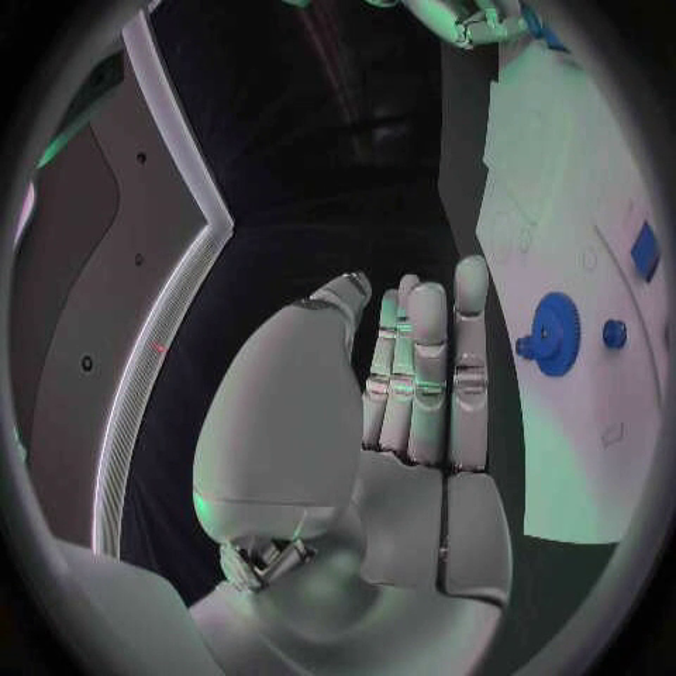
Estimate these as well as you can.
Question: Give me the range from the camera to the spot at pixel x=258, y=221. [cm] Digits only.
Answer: 134.0

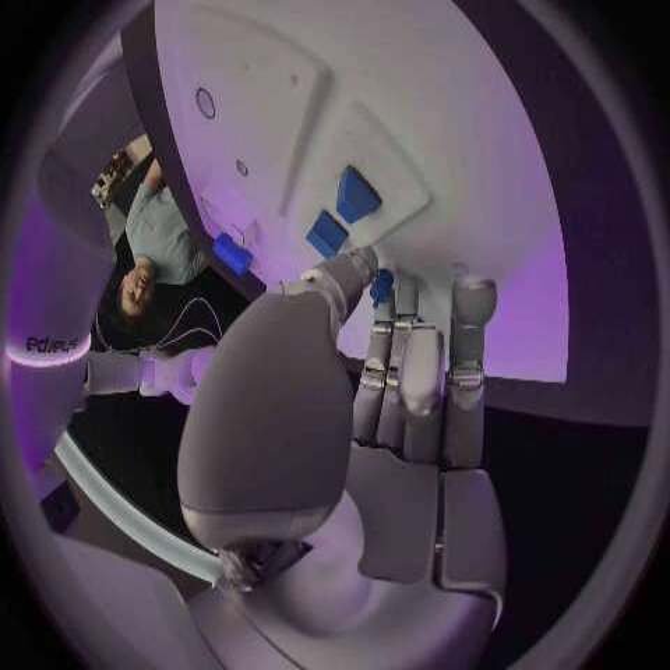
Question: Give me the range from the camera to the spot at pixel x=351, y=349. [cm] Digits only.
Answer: 35.5

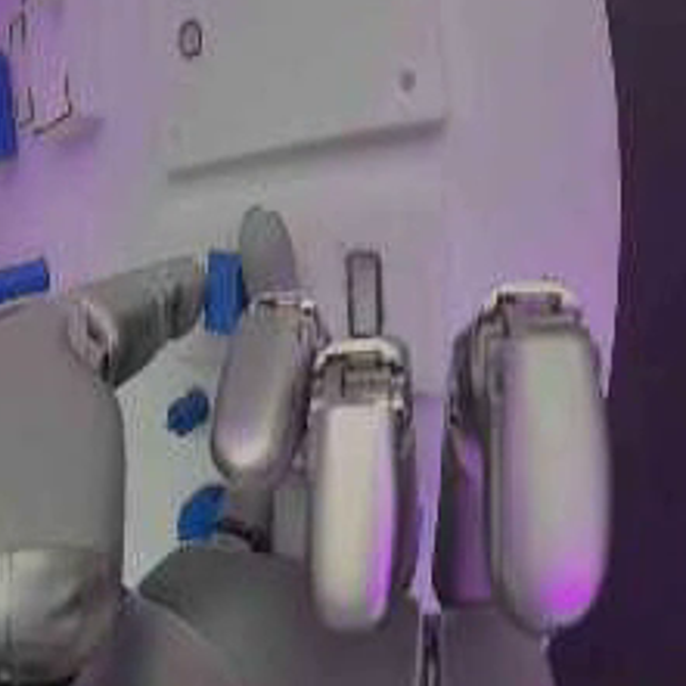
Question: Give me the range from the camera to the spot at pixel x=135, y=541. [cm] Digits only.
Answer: 22.4

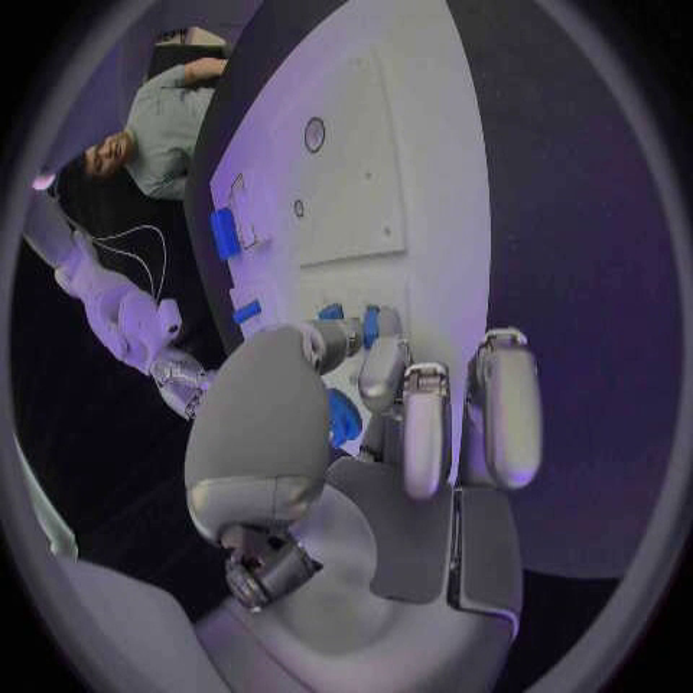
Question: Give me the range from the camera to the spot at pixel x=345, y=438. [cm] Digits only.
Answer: 22.8

